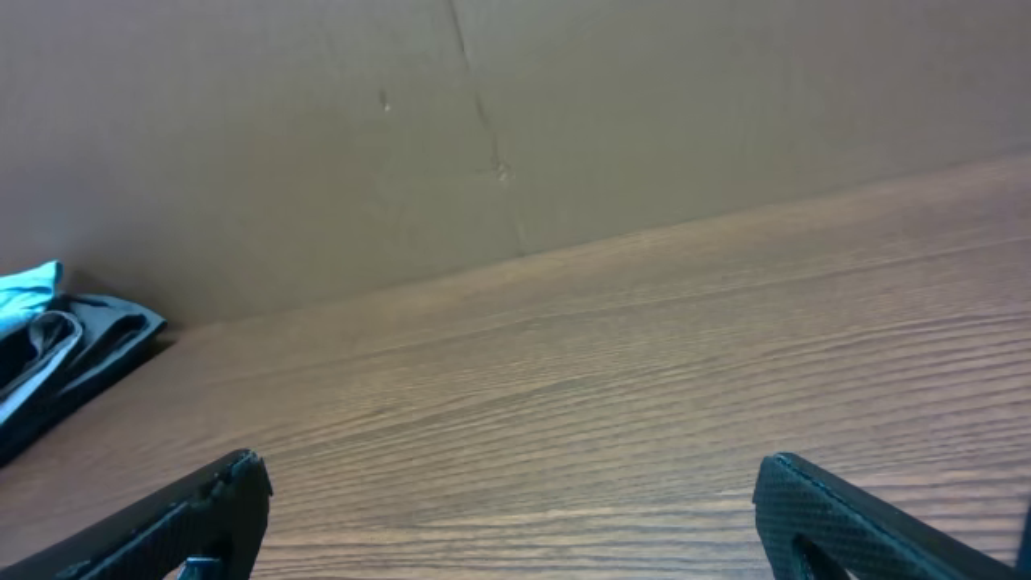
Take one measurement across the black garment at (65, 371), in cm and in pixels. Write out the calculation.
True size ≈ 10.9 cm
Endpoints: (30, 322), (87, 400)
Size in the image = √((87 − 30)² + (400 − 322)²) = 97 px
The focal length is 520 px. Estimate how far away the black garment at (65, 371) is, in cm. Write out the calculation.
Distance from the camera = focal length × true size / size in the image = 520 × 10.9 / 97 = 58.4 cm
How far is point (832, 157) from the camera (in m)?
0.55
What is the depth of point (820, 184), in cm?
56.4
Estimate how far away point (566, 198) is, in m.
0.60
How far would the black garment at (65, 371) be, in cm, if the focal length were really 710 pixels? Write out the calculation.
Distance from the camera = focal length × true size / size in the image = 710 × 10.9 / 97 = 79.8 cm
